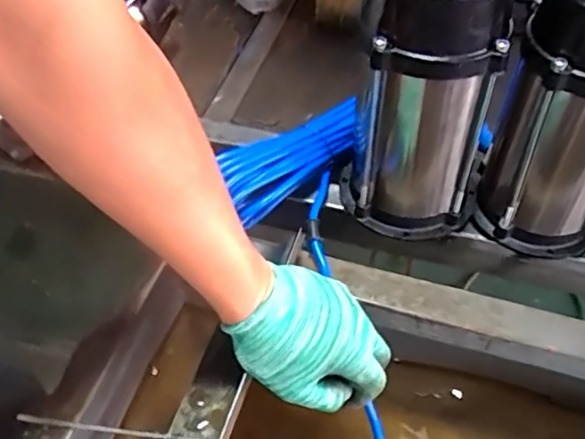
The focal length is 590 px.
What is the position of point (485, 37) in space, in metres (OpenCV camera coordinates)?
(0.144, -0.135, 0.433)

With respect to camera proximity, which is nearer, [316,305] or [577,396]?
[316,305]

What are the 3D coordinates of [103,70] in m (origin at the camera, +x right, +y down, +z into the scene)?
(-0.090, -0.072, 0.297)

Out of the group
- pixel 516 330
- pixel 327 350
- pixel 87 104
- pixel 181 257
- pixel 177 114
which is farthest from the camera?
pixel 516 330

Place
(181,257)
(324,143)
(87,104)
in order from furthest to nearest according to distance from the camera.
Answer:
(324,143), (181,257), (87,104)

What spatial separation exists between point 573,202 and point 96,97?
0.436 meters

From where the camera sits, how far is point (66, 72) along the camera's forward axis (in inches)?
11.70

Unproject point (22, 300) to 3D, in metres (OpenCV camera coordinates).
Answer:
(-0.662, 0.202, 1.535)

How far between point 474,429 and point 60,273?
1.229m

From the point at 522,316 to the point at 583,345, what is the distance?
5.8 cm

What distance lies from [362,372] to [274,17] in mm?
592

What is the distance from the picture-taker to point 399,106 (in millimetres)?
489

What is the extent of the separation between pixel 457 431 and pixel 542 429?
8.7 cm

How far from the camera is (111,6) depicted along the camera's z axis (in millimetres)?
295

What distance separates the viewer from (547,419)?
576mm

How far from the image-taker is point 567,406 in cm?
56.2

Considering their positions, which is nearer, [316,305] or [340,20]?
[316,305]

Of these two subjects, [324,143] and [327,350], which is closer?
[327,350]

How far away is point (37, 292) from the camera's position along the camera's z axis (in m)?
1.541

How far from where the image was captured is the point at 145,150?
332mm

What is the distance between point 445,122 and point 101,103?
29.6 cm

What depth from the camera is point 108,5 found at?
0.293 meters

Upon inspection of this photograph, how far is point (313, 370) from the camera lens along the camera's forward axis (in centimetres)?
43.0
